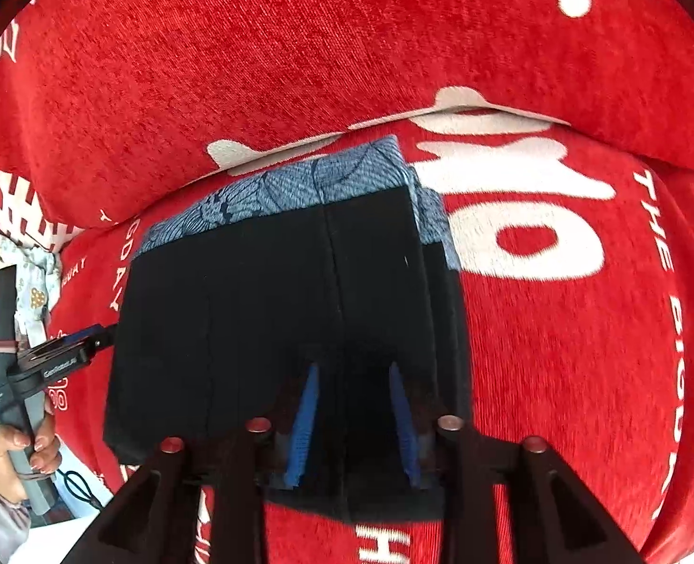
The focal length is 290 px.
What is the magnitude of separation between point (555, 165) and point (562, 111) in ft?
0.208

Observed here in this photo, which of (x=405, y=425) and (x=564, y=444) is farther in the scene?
(x=564, y=444)

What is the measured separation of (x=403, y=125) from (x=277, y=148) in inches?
5.23

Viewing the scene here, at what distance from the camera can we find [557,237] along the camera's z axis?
0.605 feet

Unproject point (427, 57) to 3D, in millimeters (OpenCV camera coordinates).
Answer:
(62, -178, 174)

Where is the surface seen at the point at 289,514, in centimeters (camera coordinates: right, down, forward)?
(-4.9, 19.1, 18.1)

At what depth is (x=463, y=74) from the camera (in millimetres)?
185

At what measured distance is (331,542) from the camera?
6.54 inches

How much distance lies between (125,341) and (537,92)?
1.417 feet

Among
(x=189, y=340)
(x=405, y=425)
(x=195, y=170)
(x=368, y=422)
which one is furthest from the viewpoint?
(x=195, y=170)

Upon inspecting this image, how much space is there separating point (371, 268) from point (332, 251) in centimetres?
2.4

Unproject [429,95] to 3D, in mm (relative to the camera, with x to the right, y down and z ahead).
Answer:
(72, -167, 214)

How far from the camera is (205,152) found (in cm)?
26.9

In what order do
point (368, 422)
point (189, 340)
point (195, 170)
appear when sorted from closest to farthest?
point (368, 422)
point (189, 340)
point (195, 170)

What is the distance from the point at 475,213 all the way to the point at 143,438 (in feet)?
1.042

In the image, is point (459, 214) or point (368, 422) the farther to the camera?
point (459, 214)

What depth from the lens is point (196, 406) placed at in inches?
6.15

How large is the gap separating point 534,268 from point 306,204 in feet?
0.552

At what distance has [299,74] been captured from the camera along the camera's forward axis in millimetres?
194

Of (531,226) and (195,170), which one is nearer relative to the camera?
(531,226)

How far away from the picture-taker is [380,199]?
0.517 ft

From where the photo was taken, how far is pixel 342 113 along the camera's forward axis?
0.241 m

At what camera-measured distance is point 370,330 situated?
14.0 cm
